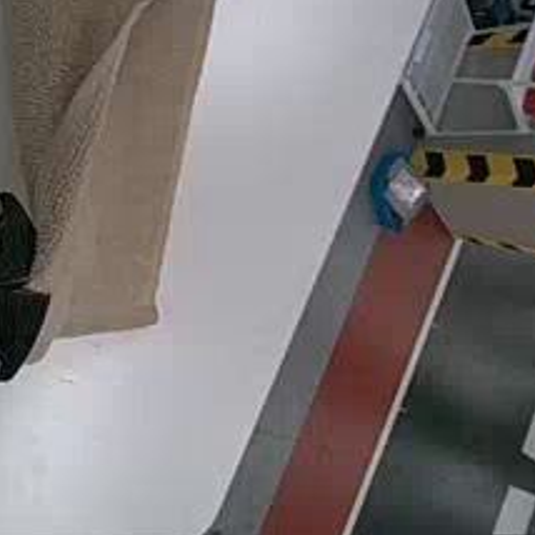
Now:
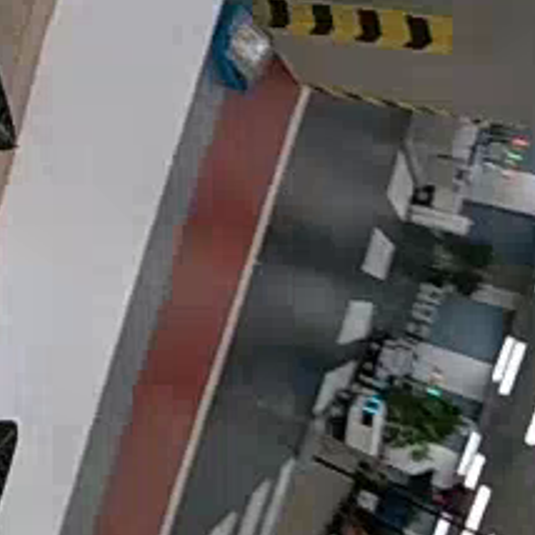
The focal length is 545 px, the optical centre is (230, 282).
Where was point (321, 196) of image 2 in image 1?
[473, 354]
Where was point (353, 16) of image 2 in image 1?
[510, 164]
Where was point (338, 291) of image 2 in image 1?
[495, 473]
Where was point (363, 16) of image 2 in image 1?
[521, 164]
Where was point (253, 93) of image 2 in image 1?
[407, 237]
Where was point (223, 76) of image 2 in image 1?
[380, 215]
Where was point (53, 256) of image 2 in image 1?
[265, 217]
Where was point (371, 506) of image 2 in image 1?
out of view
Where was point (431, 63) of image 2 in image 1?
out of view
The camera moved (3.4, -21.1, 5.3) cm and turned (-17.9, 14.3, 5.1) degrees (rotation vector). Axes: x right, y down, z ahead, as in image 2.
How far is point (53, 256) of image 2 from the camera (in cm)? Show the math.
In image 1: (265, 217)
Lens distortion: small
Corrected for the turn = (265, 217) rotated by (17.9, -14.3, -5.1) degrees = (109, 31)
Parallax in y = 31 - 256 = -225 px
Pixels from centre = 31 - 282 = -251 px
Depth = (focal length × move down - pixels from centre × move ahead) / parallax = (545 × (-21.1) - (-251) × 5.3) / (-225) = (-11499.5 - (-1330.3)) / (-225) = -10169.2 / (-225) = 45.2 cm
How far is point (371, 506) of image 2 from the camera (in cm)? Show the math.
In image 1: out of view, so can't triangulate
Depth by eye ≈ 1289.1 cm
